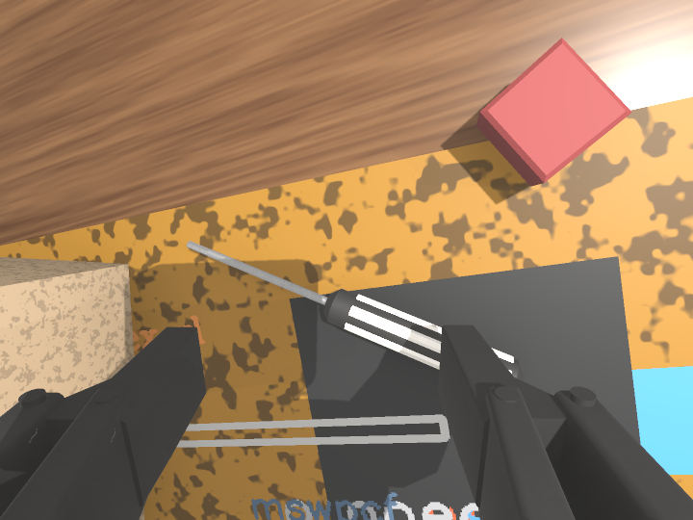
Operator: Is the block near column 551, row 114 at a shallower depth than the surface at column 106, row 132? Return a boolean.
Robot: true
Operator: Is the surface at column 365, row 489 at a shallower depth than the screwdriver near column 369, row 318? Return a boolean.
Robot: false
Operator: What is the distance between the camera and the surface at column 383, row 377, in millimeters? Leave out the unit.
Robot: 159
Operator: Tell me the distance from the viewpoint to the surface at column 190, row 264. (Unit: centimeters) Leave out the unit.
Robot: 17.6
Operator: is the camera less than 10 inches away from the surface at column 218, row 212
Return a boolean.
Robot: true
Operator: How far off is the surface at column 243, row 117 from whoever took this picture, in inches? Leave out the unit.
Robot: 6.4
